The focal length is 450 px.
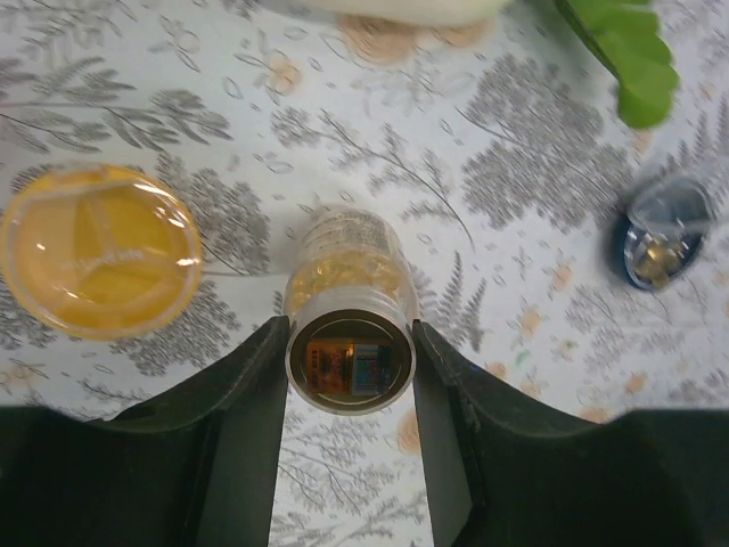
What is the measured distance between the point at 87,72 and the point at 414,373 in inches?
6.66

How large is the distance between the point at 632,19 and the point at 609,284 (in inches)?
6.46

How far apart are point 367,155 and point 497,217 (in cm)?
8.7

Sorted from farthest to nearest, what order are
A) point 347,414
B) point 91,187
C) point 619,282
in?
1. point 619,282
2. point 91,187
3. point 347,414

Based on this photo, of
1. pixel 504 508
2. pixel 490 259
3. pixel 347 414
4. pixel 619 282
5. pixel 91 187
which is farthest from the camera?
pixel 619 282

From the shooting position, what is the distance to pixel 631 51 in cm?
20.4

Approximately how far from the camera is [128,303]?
0.195 metres

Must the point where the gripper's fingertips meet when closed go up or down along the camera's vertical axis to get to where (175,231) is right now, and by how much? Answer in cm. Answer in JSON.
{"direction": "up", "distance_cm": 3.8}

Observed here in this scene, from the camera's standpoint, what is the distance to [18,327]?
0.196 metres

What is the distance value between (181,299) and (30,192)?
70mm

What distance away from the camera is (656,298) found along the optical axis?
12.60 inches

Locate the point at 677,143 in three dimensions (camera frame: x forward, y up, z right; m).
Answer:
(0.279, 0.085, 0.203)

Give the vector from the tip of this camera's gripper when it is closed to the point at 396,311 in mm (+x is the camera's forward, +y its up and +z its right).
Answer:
(-14, 8, 14)

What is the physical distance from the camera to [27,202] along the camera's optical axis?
16.7cm

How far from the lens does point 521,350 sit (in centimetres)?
29.5

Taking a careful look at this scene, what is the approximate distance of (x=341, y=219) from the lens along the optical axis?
0.633 feet

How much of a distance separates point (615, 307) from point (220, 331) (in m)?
0.264

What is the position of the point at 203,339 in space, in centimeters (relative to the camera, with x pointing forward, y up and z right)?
(22.4, -3.1, -7.6)

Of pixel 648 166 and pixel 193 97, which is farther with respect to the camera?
pixel 648 166

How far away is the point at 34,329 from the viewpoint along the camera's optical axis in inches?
7.79

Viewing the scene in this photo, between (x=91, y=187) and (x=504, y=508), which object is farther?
(x=91, y=187)

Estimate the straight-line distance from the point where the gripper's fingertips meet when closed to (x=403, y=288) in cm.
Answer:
2.4

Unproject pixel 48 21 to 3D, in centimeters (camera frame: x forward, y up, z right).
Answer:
(16.5, 9.6, -11.4)

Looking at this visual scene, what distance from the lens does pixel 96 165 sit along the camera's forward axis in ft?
0.604

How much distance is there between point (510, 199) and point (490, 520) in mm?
213

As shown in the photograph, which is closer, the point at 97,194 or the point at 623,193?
the point at 97,194

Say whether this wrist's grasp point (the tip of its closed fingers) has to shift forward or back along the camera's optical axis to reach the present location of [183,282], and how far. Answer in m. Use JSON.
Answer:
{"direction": "forward", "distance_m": 0.049}
